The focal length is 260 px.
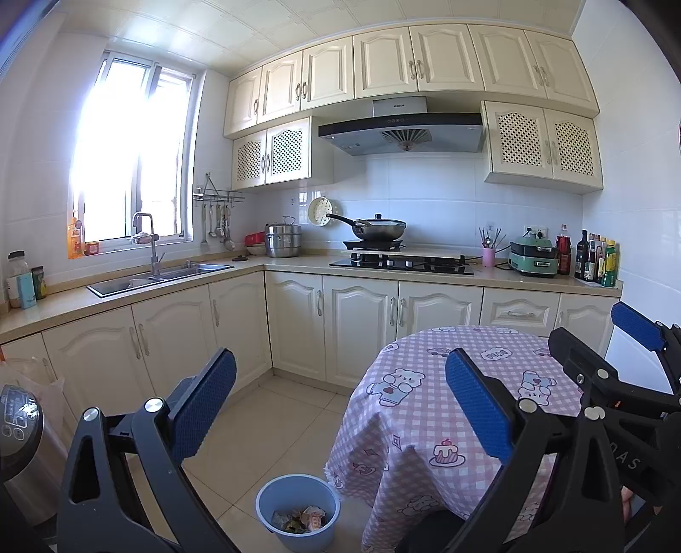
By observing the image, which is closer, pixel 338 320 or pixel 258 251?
pixel 338 320

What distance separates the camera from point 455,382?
105 mm

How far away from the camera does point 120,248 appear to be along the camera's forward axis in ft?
3.897

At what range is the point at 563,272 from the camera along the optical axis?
1.135 m

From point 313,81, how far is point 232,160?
3.136 ft

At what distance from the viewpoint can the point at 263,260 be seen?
174.2cm

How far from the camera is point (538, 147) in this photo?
3.345 ft

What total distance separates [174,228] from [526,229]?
8.142 ft

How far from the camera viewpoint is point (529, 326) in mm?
1004

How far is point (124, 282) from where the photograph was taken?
3.598ft

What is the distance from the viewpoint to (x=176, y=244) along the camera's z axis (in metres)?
1.559

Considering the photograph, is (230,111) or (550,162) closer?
(550,162)

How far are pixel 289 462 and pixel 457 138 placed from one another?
190.9cm

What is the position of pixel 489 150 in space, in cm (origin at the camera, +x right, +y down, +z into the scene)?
(82.0, -69.6, 115.8)

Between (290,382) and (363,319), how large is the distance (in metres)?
0.734

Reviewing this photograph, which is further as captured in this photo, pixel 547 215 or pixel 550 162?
pixel 547 215

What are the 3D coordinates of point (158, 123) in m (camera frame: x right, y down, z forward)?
(-1.335, -1.129, 1.336)

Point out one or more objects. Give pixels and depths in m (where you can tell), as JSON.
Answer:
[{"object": "round table", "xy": [425, 433], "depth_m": 0.337}, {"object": "wok", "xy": [378, 229], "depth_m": 1.484}, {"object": "blue trash bin", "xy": [297, 513]}, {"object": "steel appliance", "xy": [21, 438]}, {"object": "sink", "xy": [161, 279]}]
